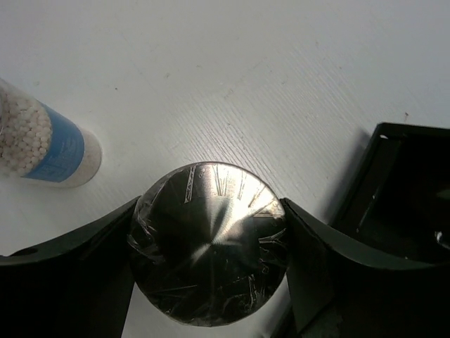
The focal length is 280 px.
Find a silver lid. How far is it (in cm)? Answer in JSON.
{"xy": [207, 239], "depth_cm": 10.7}
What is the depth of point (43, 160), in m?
0.172
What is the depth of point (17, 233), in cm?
24.8
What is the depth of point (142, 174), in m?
0.265
